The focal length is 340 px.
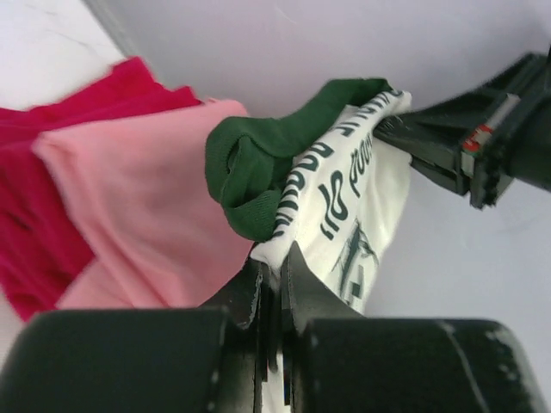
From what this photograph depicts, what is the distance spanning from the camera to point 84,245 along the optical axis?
0.186 meters

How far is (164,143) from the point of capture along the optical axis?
0.232 m

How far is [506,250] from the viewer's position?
37.0 centimetres

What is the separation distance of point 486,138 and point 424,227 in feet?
0.638

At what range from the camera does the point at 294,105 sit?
37.6 cm

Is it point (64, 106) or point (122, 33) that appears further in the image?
point (122, 33)

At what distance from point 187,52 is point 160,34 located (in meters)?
0.037

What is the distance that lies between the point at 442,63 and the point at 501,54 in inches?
1.82

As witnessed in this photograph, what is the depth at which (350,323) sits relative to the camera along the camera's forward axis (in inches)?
1.30

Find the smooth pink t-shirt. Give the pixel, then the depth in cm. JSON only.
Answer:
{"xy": [147, 207], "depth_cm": 20.6}

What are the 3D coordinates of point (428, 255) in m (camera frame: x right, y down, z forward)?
(0.180, 0.057, 0.408)

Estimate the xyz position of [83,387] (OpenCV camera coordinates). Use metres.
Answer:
(-0.017, 0.016, 0.030)

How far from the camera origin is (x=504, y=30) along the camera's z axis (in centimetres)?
27.7

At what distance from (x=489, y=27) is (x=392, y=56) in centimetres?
7.9

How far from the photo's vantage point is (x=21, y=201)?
17.9 cm

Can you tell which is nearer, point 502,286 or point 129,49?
point 129,49

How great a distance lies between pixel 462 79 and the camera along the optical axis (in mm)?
305

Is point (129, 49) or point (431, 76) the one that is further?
point (129, 49)
